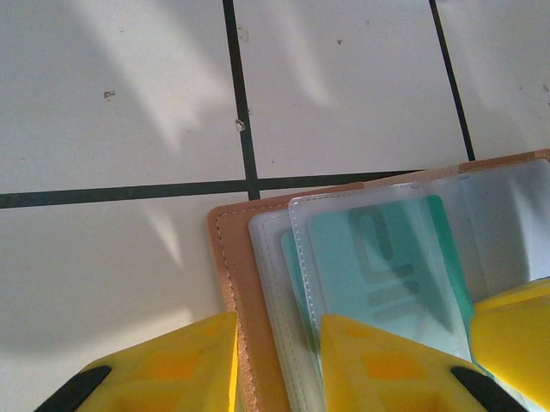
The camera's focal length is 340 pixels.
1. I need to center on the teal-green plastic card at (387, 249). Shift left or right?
right
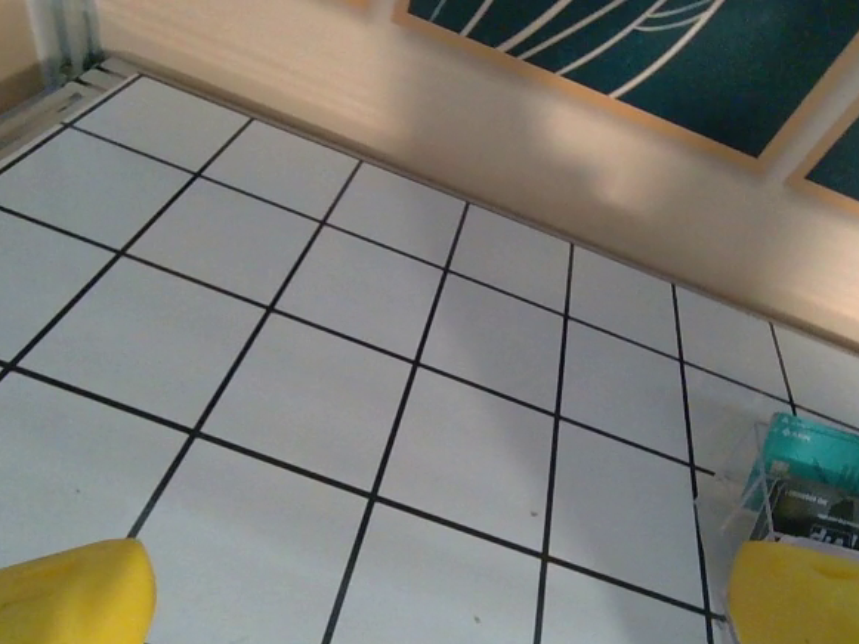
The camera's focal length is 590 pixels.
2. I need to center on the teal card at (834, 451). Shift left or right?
right
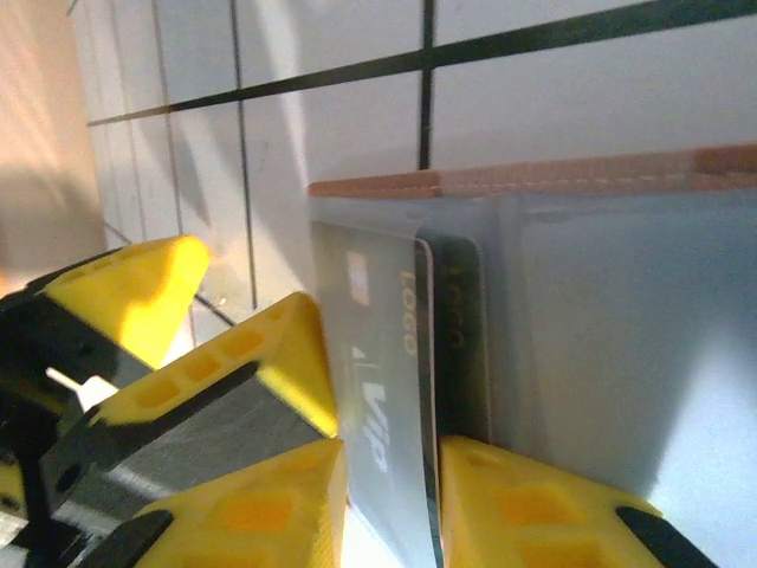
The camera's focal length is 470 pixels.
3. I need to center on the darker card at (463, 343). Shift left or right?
right
